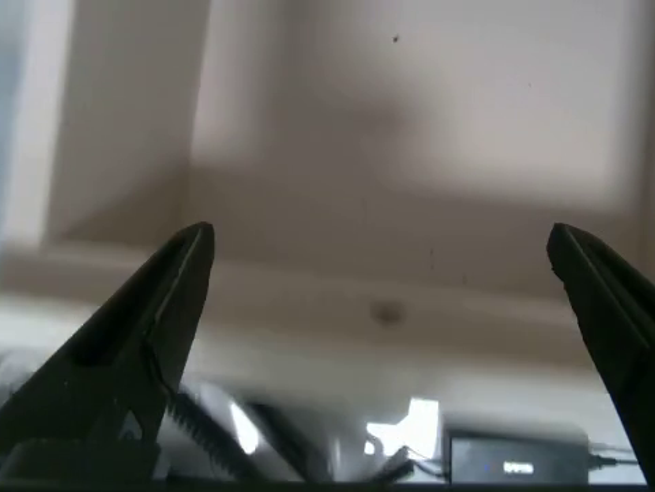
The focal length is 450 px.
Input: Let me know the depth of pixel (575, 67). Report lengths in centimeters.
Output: 31.7
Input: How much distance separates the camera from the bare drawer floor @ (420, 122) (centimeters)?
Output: 32.1
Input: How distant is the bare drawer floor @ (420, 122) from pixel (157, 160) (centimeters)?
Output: 18.1
